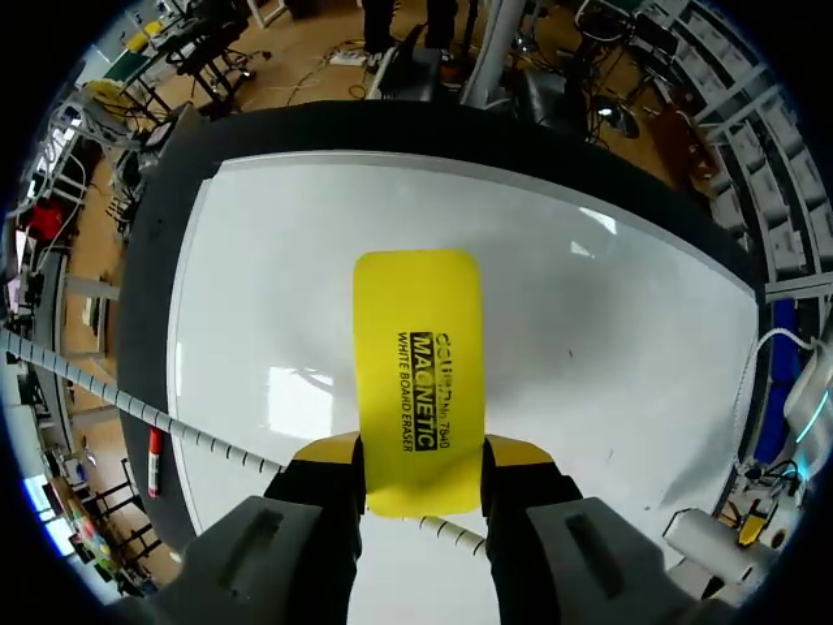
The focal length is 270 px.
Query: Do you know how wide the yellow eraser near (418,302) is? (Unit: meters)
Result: 0.04 m.
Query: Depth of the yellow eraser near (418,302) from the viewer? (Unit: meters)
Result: 0.09 m.
